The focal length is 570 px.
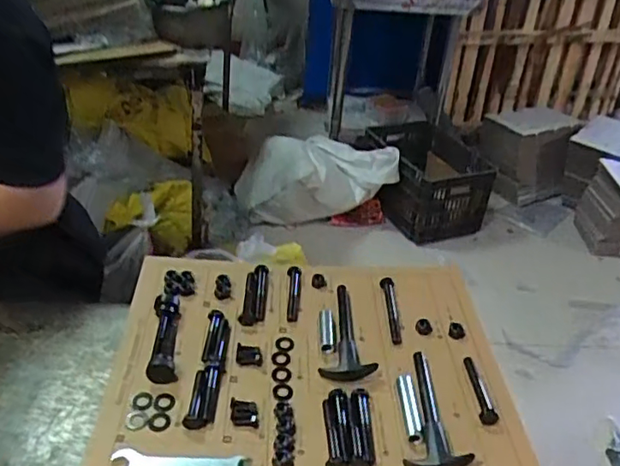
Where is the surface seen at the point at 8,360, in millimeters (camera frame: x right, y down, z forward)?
(-350, 148, 660)

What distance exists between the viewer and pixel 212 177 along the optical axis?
2548 millimetres

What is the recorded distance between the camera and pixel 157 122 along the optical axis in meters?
2.550

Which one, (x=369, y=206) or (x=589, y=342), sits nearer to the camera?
(x=589, y=342)

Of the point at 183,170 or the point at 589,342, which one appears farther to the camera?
the point at 183,170

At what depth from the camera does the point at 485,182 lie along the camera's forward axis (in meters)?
2.459

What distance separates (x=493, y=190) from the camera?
8.677ft

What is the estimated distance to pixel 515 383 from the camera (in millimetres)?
1694

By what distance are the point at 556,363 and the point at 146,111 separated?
1.931 m

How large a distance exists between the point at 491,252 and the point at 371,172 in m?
0.608

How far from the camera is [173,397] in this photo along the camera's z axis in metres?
0.544

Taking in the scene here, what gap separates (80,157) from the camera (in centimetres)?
217.2

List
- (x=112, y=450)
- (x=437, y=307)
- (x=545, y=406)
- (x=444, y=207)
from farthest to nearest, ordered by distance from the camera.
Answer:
1. (x=444, y=207)
2. (x=545, y=406)
3. (x=437, y=307)
4. (x=112, y=450)

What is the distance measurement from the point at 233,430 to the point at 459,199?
2.057 m

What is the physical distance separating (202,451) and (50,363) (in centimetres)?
26.5

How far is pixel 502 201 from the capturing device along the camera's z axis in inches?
106.40

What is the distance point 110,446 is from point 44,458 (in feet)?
0.349

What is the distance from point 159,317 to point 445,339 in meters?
0.308

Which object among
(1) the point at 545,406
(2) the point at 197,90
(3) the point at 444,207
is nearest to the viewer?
(1) the point at 545,406

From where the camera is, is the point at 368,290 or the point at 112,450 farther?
the point at 368,290

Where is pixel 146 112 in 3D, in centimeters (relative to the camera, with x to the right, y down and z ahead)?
(-72.9, -53.8, 254.0)

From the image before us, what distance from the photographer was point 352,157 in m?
2.552

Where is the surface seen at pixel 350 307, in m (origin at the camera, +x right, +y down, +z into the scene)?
(0.047, 0.085, 0.652)
